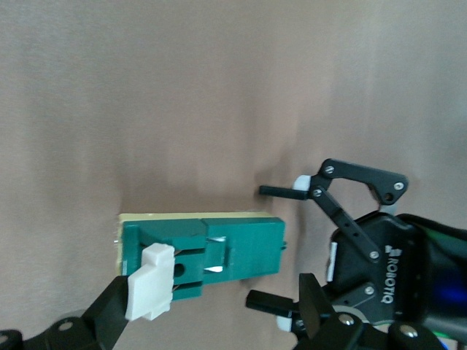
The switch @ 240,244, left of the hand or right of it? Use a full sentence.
Relative to the end effector, the switch @ 240,244 falls on the right.
